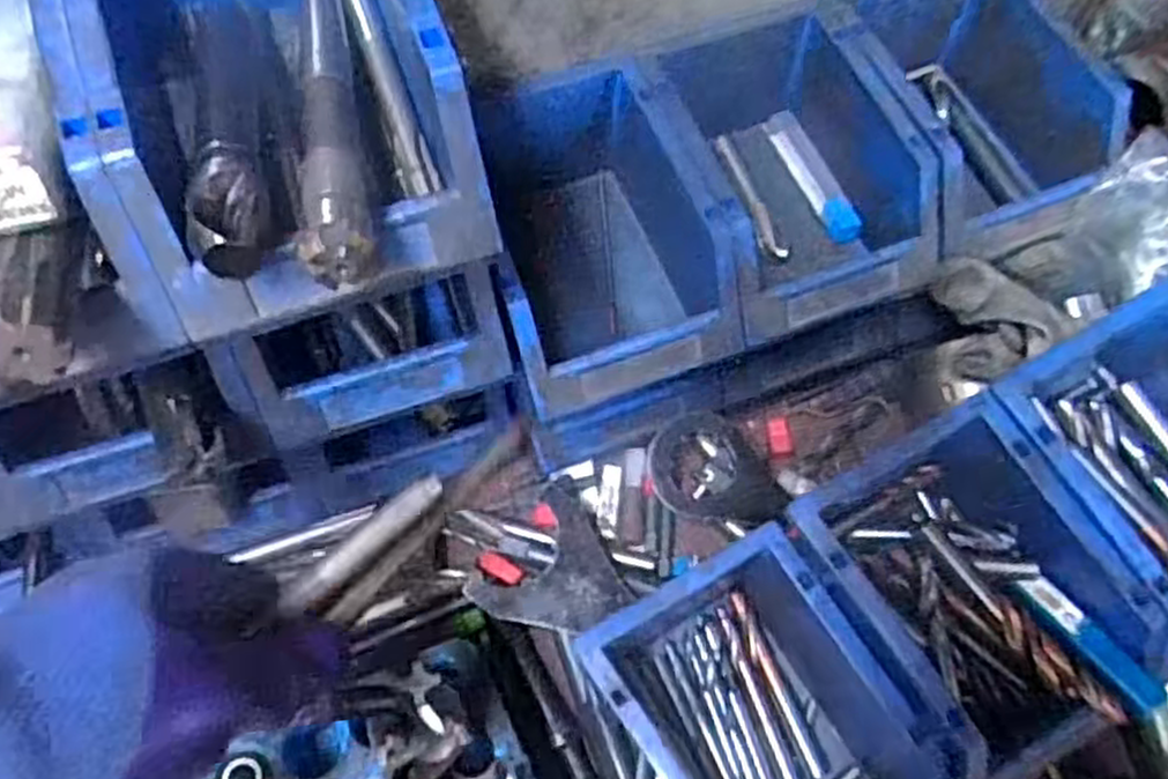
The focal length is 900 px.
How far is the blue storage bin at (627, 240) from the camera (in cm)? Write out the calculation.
Edge pixels: (561, 72), (656, 384)
Real size ≈ 16.1 cm
Size in the image = √((656 − 561)² + (384 − 72)²) = 326 px
Depth = focal length × real size / size in the image = 900 × 16.1 / 326 = 44.4 cm
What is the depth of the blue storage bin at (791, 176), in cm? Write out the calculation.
Edge pixels: (756, 19), (864, 308)
Real size ≈ 15.6 cm
Size in the image = √((864 − 756)² + (308 − 19)²) = 309 px
Depth = focal length × real size / size in the image = 900 × 15.6 / 309 = 45.4 cm
